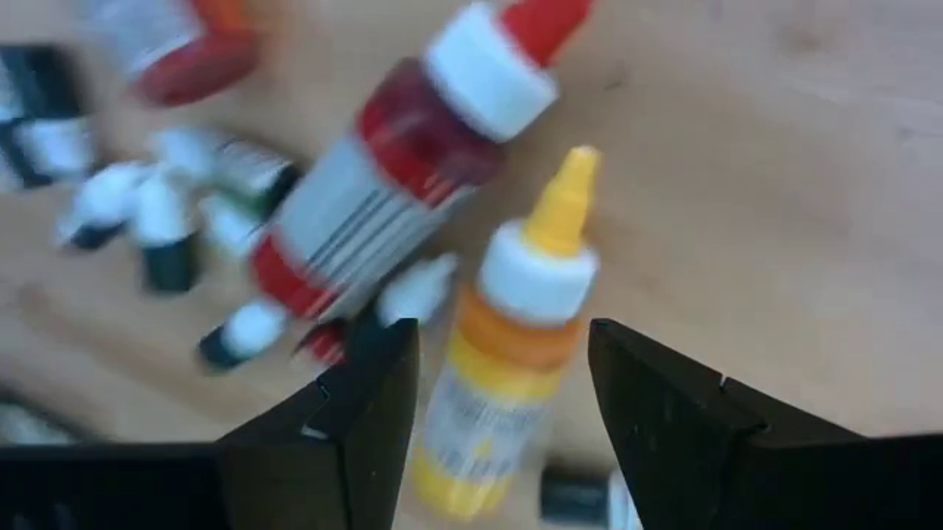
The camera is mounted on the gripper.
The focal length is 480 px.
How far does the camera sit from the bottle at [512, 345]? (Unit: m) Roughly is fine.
0.11 m.
